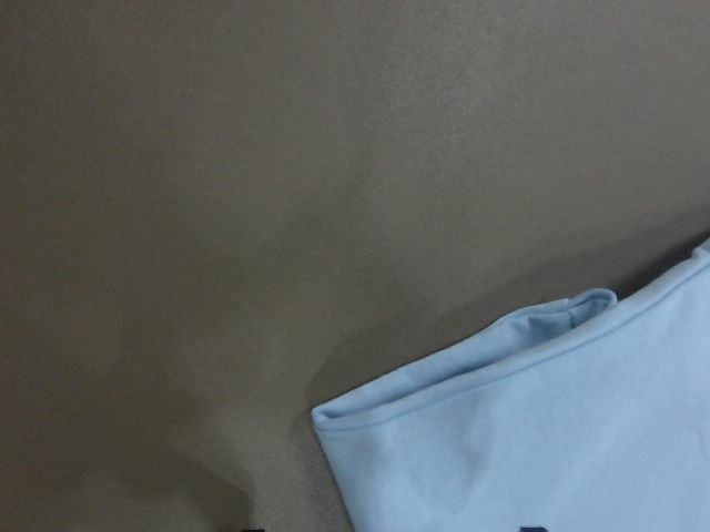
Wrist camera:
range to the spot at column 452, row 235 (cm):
17
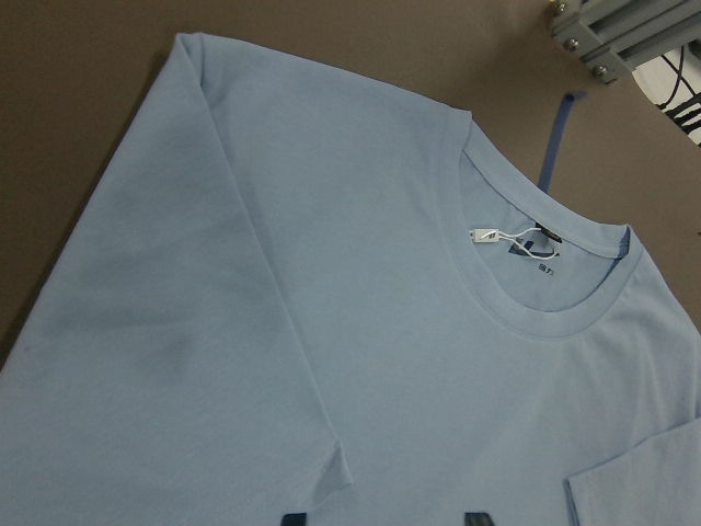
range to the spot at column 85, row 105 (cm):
24
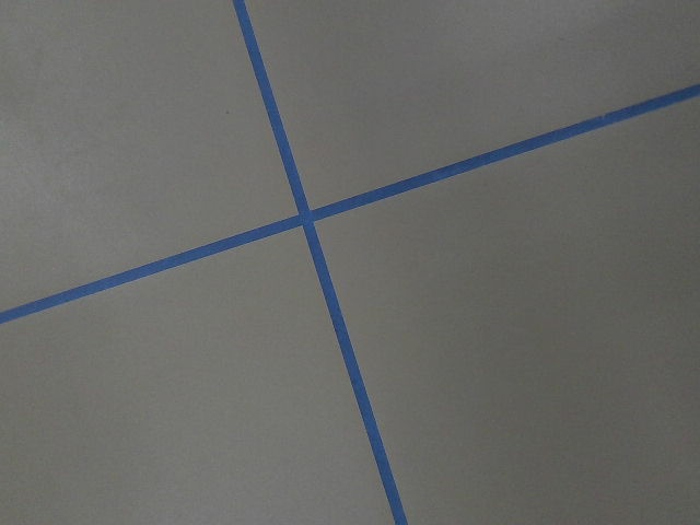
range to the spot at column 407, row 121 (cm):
45
